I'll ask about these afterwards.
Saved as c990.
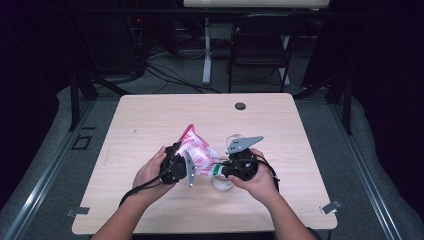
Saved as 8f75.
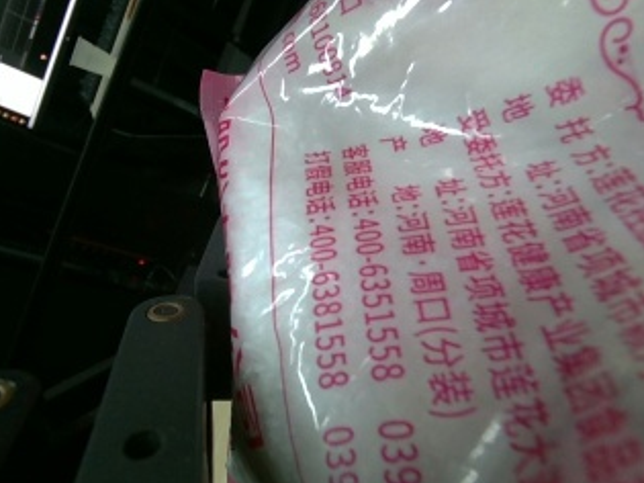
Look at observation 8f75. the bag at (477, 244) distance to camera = 74 mm
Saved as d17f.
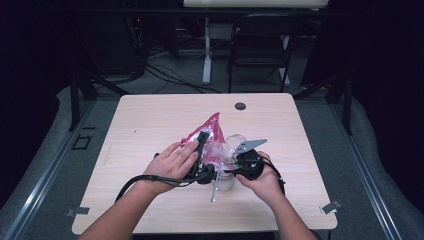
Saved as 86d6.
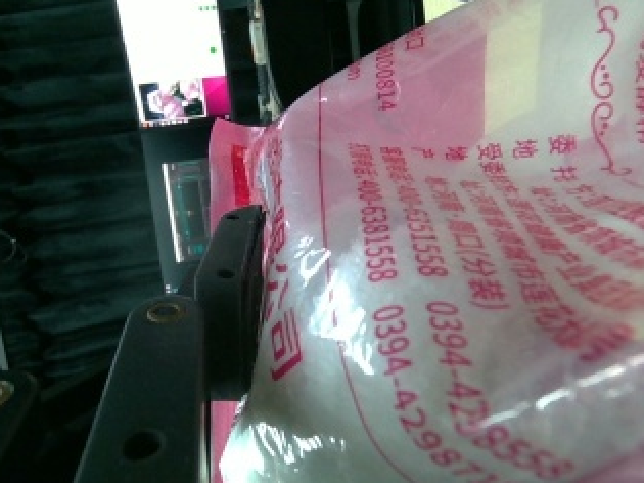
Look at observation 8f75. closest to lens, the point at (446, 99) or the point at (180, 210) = the point at (446, 99)
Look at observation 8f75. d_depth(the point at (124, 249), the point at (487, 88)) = 1502 mm
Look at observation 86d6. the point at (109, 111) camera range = 2360 mm
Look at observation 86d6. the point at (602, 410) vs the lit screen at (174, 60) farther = the lit screen at (174, 60)
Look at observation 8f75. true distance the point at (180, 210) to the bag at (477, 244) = 1631 mm
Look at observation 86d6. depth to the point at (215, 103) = 1943 mm
